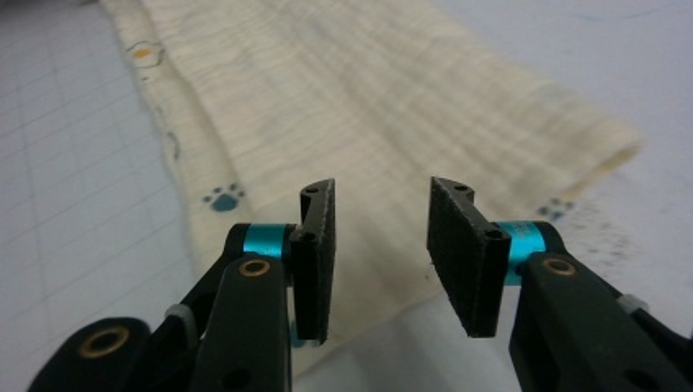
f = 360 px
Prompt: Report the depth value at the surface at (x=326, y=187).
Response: 3.7 inches

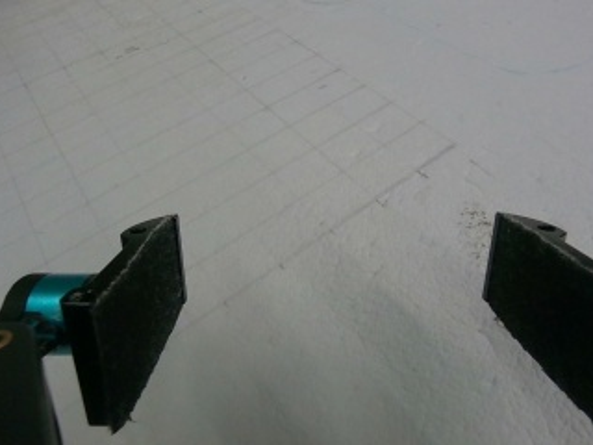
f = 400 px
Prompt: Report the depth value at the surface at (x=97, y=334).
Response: 2.5 inches

